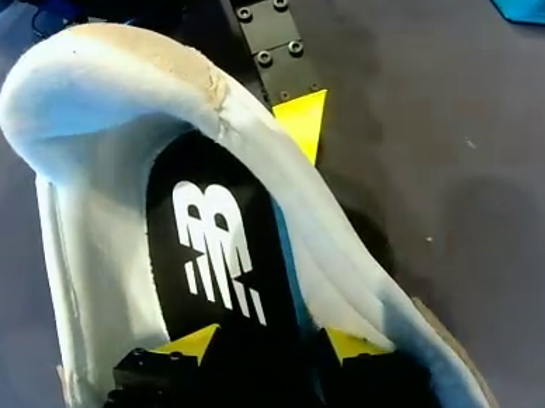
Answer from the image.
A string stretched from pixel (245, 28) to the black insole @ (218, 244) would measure 0.083 m.
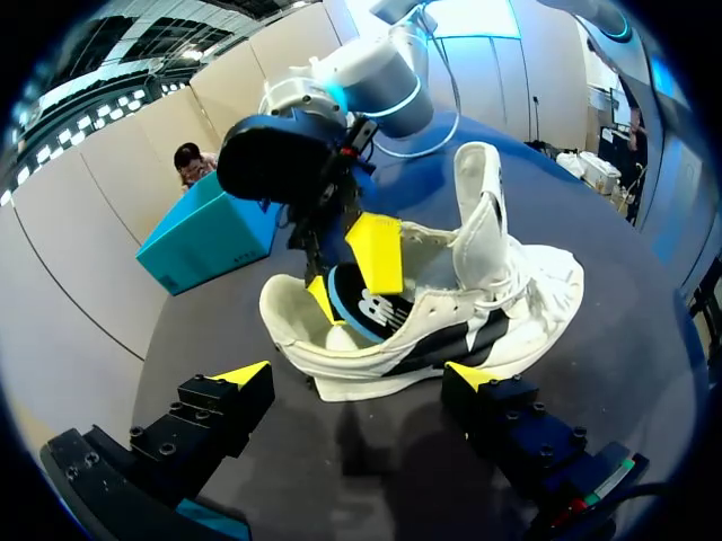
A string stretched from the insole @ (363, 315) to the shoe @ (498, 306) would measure 0.086 m.
